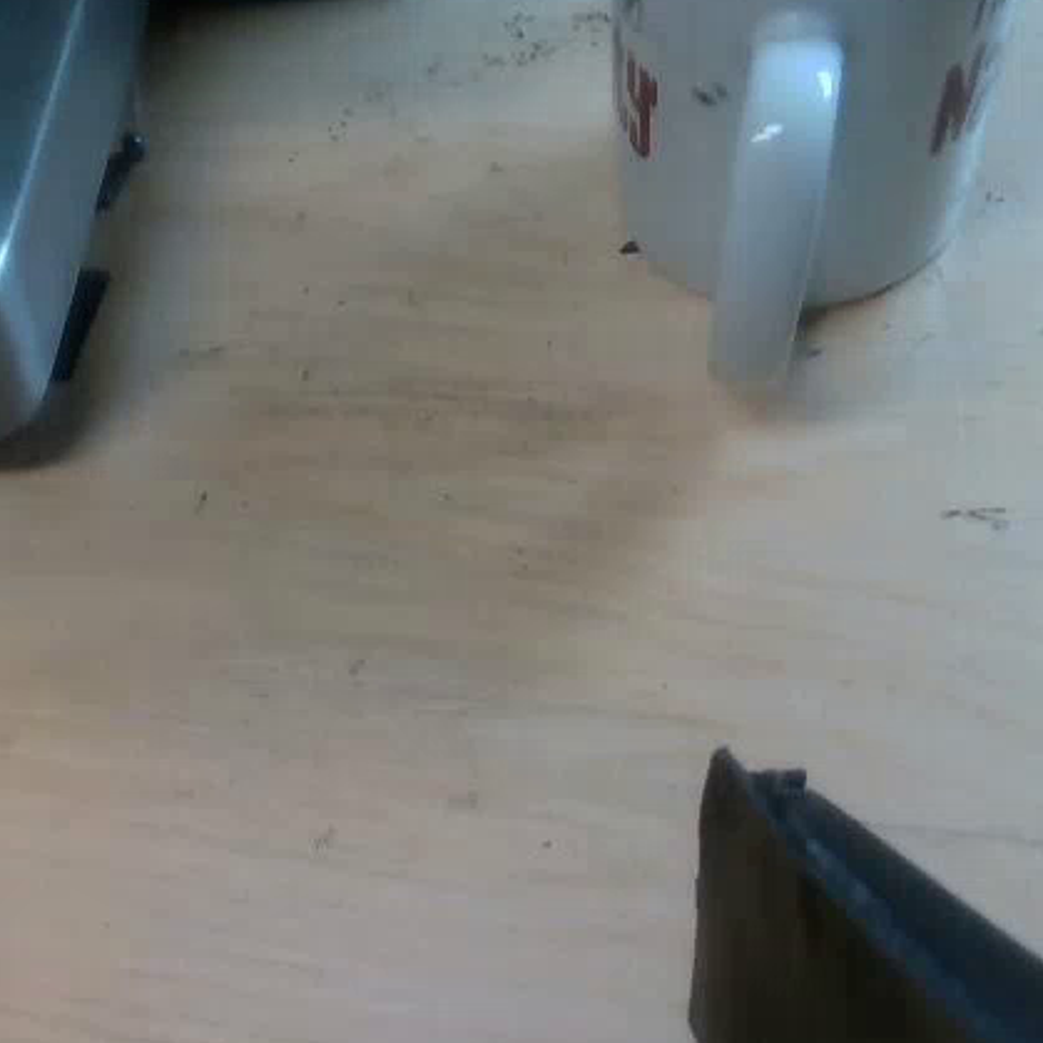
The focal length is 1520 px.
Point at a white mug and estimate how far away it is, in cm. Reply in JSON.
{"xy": [807, 125], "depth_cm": 27.2}
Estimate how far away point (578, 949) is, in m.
0.279
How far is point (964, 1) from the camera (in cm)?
28.0
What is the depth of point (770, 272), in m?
0.290
